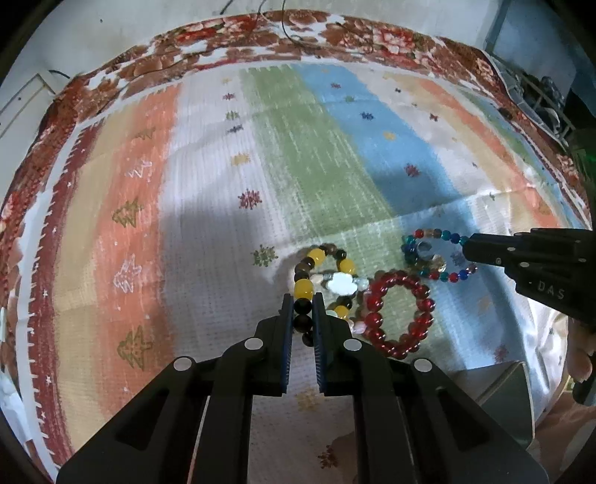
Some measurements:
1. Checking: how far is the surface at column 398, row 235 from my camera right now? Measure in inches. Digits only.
8.1
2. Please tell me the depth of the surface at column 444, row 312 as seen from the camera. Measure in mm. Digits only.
174
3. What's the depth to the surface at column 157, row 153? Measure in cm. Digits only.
23.3
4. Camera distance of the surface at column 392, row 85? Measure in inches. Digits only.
14.7
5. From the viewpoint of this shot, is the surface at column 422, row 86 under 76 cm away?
Yes.
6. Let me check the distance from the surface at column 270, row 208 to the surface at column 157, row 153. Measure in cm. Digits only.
18.0
